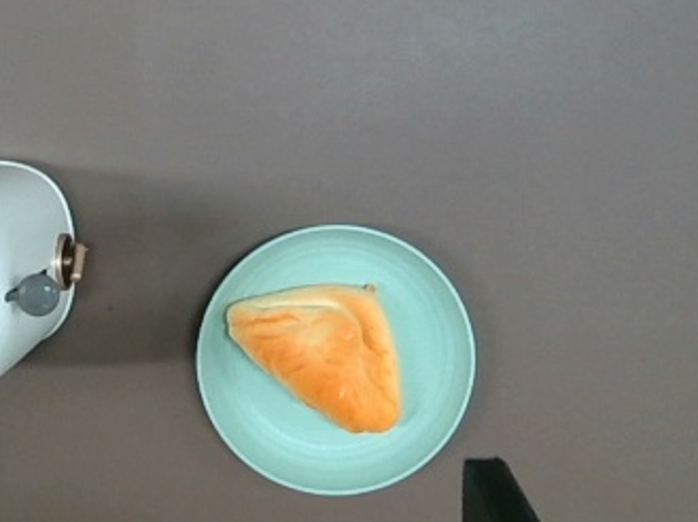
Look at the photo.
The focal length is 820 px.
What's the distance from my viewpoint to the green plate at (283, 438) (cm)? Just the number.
61.4
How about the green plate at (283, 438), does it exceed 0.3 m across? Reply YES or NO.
NO
